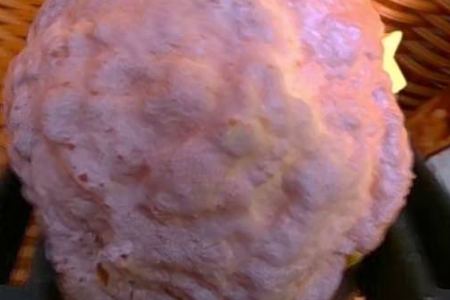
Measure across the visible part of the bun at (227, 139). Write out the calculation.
Real size ≈ 6.3 cm
Endpoints: (9, 159), (404, 123)
Size in the image = √((404 - 9)² + (159 - 123)²) = 397 px
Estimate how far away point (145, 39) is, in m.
0.082
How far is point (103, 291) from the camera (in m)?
0.091
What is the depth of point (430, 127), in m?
0.140
